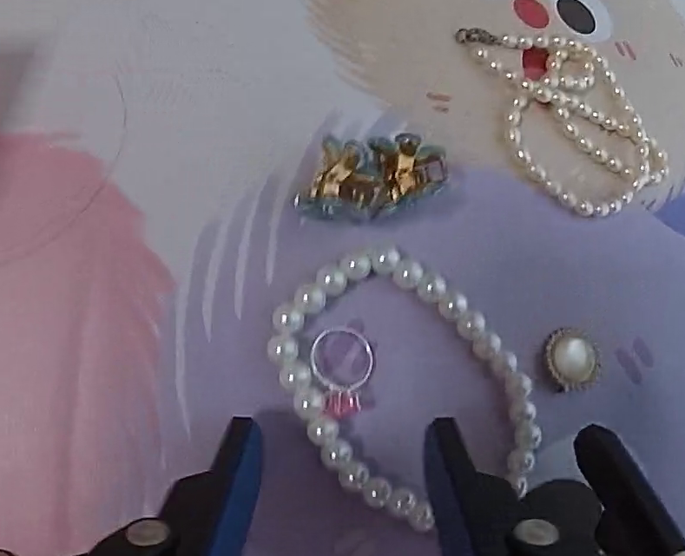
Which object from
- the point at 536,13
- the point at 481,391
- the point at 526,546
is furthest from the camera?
the point at 536,13

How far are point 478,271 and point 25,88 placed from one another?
5.81 inches

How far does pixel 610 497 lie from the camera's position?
111 millimetres

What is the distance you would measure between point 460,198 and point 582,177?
48 millimetres

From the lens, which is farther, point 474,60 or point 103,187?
point 474,60

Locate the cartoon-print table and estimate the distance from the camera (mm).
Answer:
(82, 28), 141 mm

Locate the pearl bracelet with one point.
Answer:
[451, 310]

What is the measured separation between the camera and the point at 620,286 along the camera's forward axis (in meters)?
0.159

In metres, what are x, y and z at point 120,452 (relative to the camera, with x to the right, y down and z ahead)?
(-0.057, 0.045, 0.124)

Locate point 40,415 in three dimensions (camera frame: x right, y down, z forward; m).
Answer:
(-0.080, 0.036, 0.121)

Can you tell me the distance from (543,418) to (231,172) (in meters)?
0.114

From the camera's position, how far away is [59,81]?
137 mm

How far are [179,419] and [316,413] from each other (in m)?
0.035

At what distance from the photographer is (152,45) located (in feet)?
0.472

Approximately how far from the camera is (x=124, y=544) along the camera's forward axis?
72 mm

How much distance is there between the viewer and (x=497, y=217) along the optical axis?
154 millimetres

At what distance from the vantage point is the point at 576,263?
15.7 centimetres

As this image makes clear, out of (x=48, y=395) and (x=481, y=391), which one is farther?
(x=481, y=391)

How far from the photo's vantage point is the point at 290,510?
0.129 m
